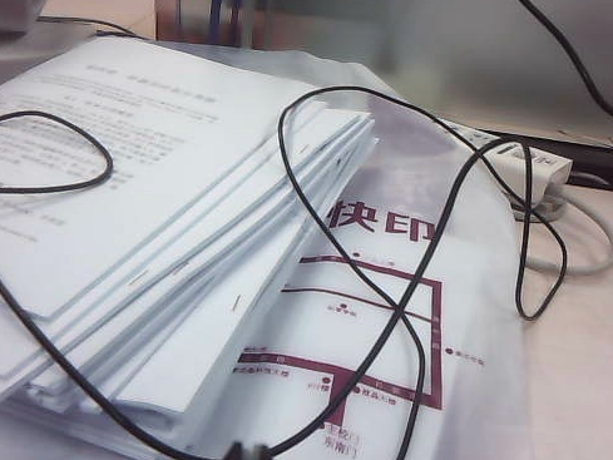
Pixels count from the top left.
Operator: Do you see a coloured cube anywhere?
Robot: no
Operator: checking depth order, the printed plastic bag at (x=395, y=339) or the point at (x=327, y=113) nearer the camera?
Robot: the printed plastic bag at (x=395, y=339)
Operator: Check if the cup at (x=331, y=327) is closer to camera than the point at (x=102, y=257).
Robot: no cup visible
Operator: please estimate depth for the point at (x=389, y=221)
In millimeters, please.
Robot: around 386 millimeters
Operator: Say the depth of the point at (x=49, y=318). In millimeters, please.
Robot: around 209 millimeters
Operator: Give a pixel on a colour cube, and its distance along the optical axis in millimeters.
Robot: no colour cube in view
